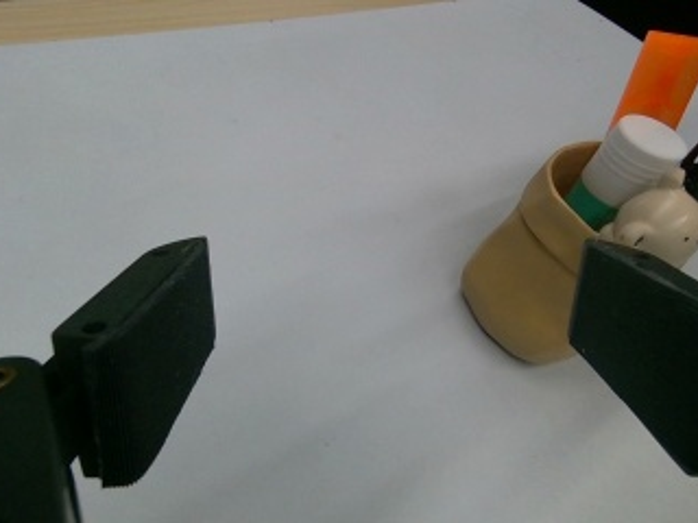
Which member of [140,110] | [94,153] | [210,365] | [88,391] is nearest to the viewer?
[88,391]

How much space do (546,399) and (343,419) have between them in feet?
0.314

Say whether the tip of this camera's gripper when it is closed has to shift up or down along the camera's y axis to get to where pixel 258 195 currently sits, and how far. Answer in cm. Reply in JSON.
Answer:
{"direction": "up", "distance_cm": 3.8}

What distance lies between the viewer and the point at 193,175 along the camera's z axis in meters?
0.259

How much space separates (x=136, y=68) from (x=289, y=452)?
260 mm

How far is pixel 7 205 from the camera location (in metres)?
0.224

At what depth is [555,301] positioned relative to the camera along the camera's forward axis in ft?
0.635

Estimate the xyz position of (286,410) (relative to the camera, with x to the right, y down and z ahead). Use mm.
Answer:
(-25, 60, 190)

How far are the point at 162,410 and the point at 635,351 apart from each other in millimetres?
83

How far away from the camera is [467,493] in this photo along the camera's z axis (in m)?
0.182

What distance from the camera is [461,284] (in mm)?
246

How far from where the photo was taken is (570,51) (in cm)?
45.4

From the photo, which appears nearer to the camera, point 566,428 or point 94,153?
point 566,428

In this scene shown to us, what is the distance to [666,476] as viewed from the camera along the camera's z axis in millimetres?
202

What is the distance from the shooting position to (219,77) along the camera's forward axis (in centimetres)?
31.8

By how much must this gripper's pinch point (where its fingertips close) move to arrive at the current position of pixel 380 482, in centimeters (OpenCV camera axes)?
(-0.1, 8.2, 6.8)

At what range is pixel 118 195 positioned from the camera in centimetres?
24.1

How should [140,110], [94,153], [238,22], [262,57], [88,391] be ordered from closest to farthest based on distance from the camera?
[88,391] → [94,153] → [140,110] → [262,57] → [238,22]

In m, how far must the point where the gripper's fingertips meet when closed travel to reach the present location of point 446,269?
0.145

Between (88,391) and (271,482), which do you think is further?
(271,482)

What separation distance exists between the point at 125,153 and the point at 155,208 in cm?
4.4

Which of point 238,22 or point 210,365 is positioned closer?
point 210,365

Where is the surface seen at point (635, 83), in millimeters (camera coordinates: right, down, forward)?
(119, -74, 191)

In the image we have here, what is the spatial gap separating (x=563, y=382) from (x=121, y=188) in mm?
239

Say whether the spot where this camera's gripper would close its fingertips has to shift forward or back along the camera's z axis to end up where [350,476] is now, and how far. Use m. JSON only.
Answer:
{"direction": "forward", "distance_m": 0.068}

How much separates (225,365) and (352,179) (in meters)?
0.135

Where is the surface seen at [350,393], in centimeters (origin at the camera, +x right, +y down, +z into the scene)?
(0.1, 5.5, 19.9)
